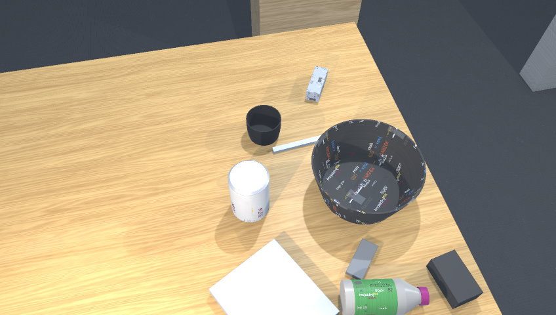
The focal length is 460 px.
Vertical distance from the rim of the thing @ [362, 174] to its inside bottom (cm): 9.0 cm
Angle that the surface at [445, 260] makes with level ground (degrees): 0 degrees
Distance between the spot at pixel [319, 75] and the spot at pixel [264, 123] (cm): 18.0 cm
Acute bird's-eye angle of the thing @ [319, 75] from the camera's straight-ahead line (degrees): 16 degrees
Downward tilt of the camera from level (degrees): 55 degrees
